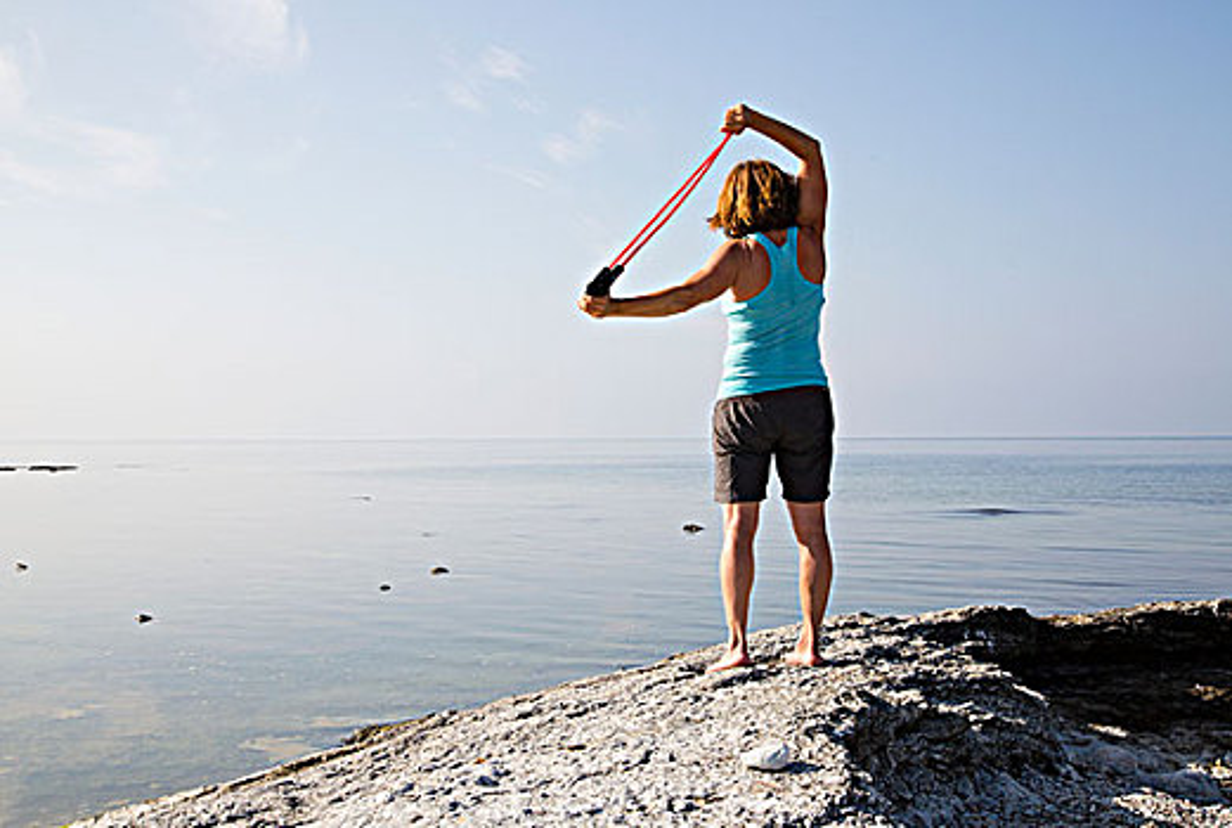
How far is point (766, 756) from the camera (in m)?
3.54
